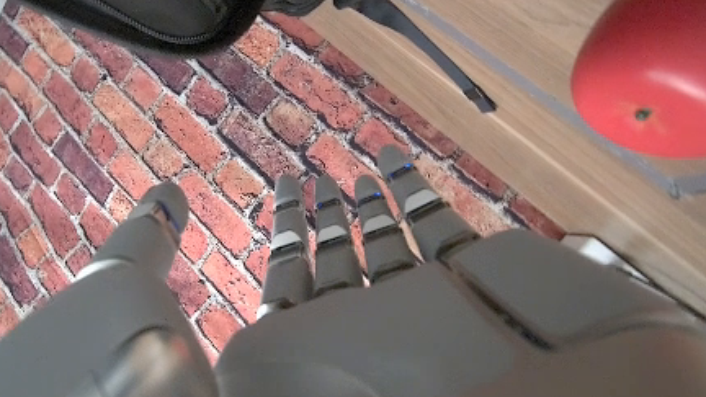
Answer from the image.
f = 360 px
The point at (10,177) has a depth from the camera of 0.710 meters.
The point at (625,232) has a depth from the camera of 0.473 meters.
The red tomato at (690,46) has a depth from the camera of 0.157 meters.
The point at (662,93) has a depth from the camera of 0.167 meters.
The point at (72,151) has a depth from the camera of 0.688 meters.
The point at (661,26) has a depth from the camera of 0.162 meters.
